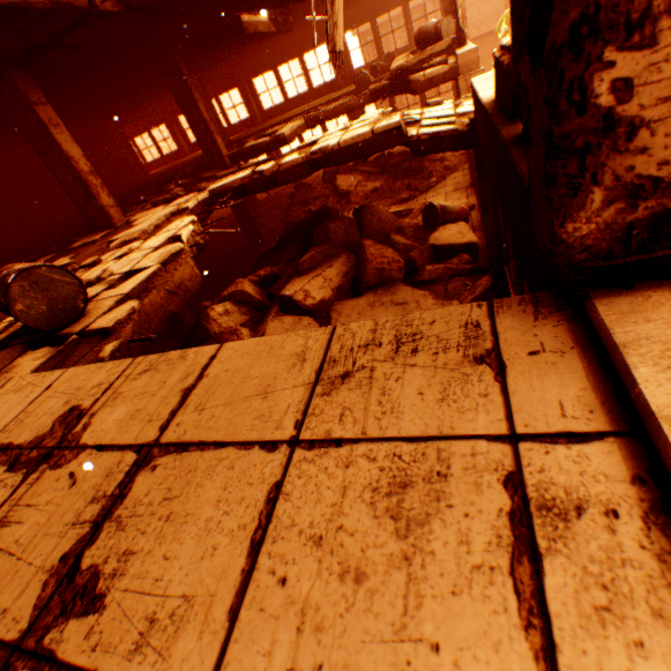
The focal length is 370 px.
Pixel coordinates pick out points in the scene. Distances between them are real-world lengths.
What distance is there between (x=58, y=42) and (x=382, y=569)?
8.41m

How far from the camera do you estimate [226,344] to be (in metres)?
1.64

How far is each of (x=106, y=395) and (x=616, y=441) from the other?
1.84 meters

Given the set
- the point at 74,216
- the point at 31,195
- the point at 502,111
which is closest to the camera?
the point at 502,111

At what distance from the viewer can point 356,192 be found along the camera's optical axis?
38.2 feet

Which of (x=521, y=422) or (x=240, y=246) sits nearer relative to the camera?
(x=521, y=422)

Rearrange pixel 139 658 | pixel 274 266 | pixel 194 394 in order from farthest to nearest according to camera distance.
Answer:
pixel 274 266 > pixel 194 394 > pixel 139 658

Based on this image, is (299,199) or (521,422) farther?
(299,199)

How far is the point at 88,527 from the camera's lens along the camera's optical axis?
1062mm

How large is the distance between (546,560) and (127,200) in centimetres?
1326

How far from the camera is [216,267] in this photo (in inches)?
500

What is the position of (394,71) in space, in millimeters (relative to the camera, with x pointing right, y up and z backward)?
(1495, 6780, -9470)

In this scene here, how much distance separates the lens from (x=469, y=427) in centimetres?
90

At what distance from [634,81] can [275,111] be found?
71.6 ft

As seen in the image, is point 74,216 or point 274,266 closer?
point 274,266

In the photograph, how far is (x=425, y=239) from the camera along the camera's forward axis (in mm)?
8047

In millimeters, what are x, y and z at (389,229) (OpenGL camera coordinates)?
(1196, 2371, -8261)

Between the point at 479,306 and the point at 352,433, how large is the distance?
0.61 m

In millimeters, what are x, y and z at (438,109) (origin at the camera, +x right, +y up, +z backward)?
(1867, 4137, -6784)

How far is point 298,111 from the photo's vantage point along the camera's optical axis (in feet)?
52.8

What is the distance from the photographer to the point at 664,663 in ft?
1.70

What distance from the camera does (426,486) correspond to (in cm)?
82

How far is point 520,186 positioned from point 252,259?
1095 cm
